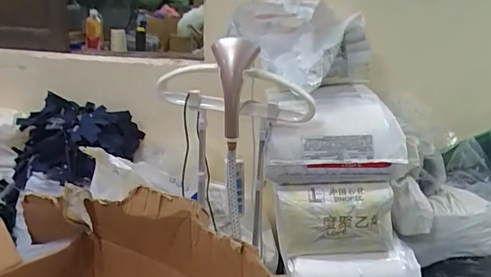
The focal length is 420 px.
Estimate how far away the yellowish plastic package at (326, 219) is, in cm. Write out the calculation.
Endpoints: (276, 221), (391, 218)
Actual size ≈ 32.9 cm
Size in the image = √((391 - 276)² + (221 - 218)²) = 115 px
Depth = focal length · actual size / size in the image = 420 · 32.9 / 115 = 120.2 cm
